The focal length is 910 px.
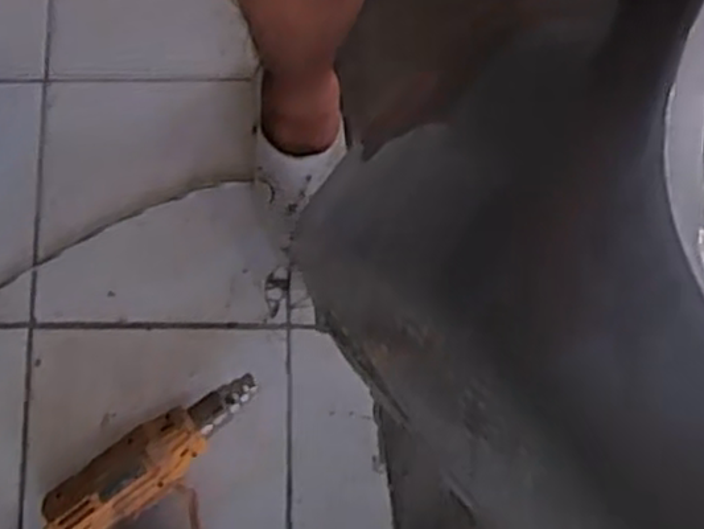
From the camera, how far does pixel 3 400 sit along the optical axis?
3.371 feet

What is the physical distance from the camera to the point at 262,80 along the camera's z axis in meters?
1.07

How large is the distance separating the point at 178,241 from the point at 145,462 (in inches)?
10.64

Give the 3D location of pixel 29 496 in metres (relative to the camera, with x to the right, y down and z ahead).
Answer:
(-0.366, 0.263, 1.002)

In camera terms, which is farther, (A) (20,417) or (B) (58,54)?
(B) (58,54)

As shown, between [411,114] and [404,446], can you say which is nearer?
[404,446]

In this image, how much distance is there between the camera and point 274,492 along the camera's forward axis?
3.327 feet

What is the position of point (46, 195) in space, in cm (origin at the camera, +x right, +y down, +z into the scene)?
(-37.0, -8.4, 108.5)

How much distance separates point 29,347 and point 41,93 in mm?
315

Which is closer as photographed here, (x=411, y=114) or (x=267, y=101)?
(x=267, y=101)

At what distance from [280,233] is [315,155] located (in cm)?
9.7

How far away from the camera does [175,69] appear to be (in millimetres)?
1134

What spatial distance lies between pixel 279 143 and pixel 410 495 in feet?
1.39

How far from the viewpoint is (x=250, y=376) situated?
40.25 inches

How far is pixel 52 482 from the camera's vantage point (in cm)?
101.5

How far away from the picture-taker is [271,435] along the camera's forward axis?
3.360 feet

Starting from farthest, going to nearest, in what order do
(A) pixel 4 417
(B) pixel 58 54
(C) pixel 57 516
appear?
(B) pixel 58 54
(A) pixel 4 417
(C) pixel 57 516

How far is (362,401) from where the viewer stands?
1050 mm

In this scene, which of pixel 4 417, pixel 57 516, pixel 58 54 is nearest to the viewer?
pixel 57 516

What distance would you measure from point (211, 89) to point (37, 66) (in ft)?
0.72

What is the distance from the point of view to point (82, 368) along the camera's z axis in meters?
1.04

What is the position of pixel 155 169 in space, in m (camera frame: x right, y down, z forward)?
(-0.240, -0.115, 1.103)

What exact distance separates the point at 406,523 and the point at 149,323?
1.218 ft
